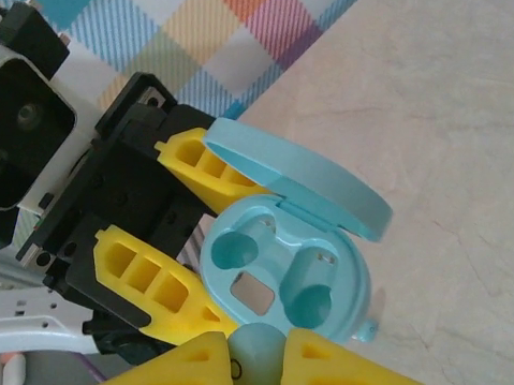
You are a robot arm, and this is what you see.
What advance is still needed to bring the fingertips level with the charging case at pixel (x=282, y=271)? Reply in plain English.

Only counting the approach direction, the charging case at pixel (x=282, y=271) is forward of the fingertip plane by 34 millimeters.

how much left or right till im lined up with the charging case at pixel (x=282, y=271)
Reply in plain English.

Compared with the fingertips, the charging case at pixel (x=282, y=271) sits off to the side by 8 millimeters to the right.

